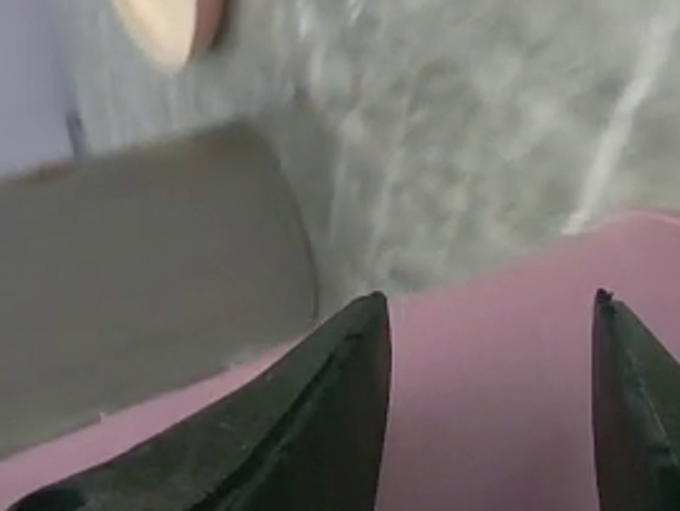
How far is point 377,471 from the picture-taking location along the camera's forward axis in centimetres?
13.9

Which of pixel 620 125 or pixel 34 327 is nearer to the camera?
pixel 620 125

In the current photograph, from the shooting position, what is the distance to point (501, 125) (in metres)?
0.249

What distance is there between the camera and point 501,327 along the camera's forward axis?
6.89 inches

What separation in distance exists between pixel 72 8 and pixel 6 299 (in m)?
0.424

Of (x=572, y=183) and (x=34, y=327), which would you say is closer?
(x=572, y=183)

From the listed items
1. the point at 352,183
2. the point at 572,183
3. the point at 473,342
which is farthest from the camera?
the point at 352,183

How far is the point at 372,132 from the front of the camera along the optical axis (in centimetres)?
32.7

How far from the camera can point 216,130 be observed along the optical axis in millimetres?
454

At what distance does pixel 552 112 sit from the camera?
0.226 m

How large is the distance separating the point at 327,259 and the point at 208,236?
0.048m

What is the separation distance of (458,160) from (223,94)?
8.52 inches

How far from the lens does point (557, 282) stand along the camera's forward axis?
186mm

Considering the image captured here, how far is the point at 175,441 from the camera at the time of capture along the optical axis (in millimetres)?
96

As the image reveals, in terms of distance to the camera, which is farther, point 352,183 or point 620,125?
point 352,183

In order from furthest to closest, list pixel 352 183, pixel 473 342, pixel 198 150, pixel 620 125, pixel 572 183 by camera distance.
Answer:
pixel 198 150 → pixel 352 183 → pixel 572 183 → pixel 620 125 → pixel 473 342

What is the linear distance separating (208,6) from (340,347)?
317 mm

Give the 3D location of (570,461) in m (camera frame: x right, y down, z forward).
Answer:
(0.035, 0.032, 0.152)

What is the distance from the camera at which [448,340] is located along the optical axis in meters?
0.174

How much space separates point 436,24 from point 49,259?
0.197 meters

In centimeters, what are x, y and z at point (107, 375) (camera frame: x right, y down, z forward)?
(-8.8, 4.6, 41.0)

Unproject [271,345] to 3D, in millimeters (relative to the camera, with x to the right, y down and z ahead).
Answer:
(-28, 39, 449)

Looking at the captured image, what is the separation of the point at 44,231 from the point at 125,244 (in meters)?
0.029
